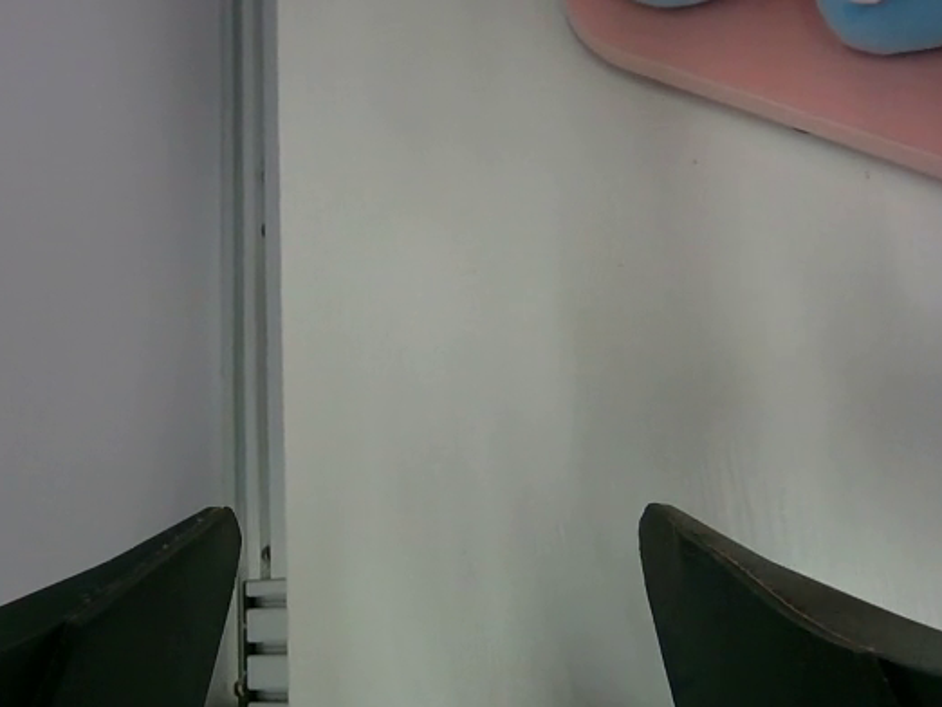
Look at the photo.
How far are the gripper fingertips from the blue toy near <874, 26>, in centimeters? Format: JSON
Answer: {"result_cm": 33.1}
